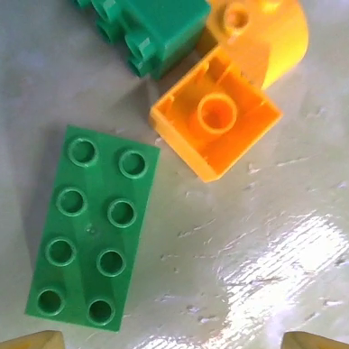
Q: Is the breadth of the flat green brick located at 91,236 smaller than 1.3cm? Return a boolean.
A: false
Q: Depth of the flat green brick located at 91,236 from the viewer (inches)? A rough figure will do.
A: The depth is 4in.
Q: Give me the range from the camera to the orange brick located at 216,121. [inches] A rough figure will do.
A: Somewhere near 5in.
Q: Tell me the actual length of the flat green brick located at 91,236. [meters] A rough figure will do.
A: Around 0.06m, longest side.
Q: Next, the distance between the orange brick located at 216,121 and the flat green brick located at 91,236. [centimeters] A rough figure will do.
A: Somewhere around 6cm.
